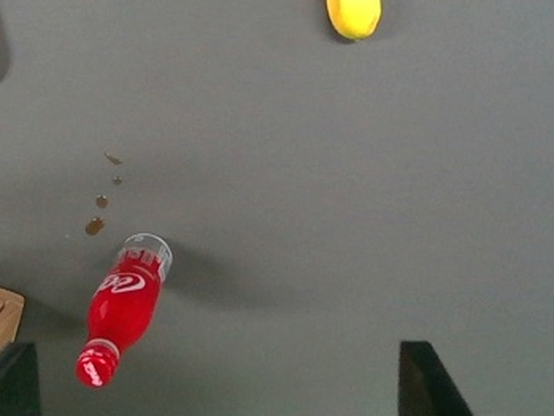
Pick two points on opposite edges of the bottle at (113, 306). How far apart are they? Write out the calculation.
True size ≈ 5.0 cm
Endpoints: (94, 297), (148, 324)
Size in pixels = √((148 − 94)² + (324 − 297)²) = 60 px
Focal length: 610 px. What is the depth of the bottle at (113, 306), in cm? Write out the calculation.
Distance from the camera = focal length × true size ÷ size in pixels = 610 × 5.0 ÷ 60 = 50.8 cm
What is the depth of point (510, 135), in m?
0.577
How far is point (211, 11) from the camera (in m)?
0.551
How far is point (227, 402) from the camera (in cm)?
66.6
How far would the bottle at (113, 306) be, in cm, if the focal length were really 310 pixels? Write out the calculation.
Distance from the camera = focal length × true size ÷ size in pixels = 310 × 5.0 ÷ 60 = 25.8 cm
